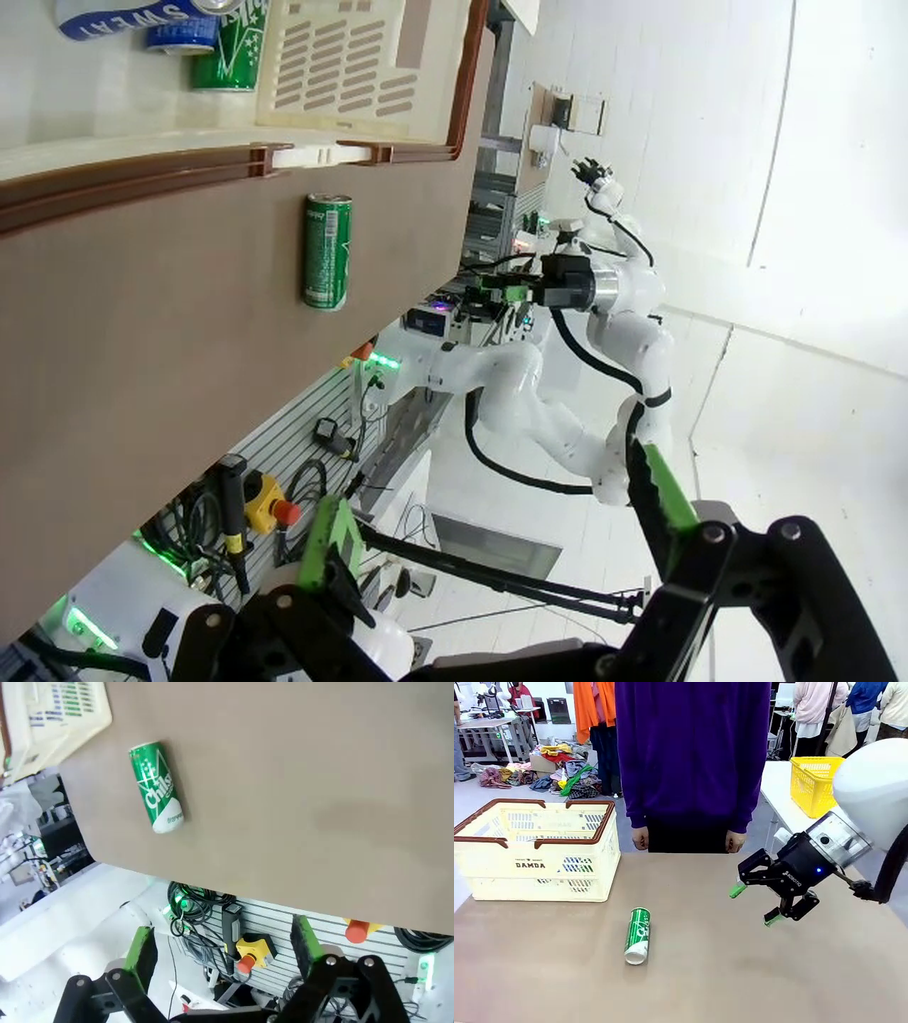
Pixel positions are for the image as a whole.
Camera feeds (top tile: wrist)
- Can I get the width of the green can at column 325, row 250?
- Around 0.054 meters
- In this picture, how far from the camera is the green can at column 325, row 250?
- Around 0.569 meters
